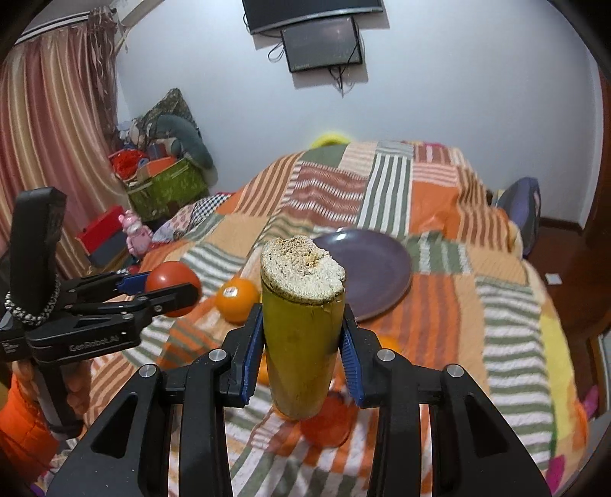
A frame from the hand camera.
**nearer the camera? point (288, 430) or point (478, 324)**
Point (288, 430).

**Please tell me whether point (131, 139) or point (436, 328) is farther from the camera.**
Point (131, 139).

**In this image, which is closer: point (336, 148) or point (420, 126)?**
Point (336, 148).

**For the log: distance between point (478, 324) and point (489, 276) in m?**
0.101 metres.

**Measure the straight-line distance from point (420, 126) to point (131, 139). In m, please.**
1.956 metres.

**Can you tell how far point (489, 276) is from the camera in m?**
0.267 metres.

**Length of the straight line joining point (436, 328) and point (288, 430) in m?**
0.194 metres.

